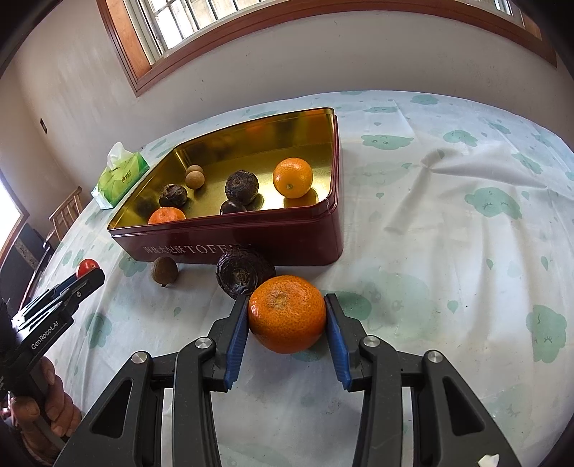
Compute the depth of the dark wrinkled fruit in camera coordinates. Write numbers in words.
Thirteen centimetres
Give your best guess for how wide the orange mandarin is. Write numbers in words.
Four centimetres
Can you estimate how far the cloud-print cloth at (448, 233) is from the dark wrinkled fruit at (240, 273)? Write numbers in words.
Fifteen centimetres
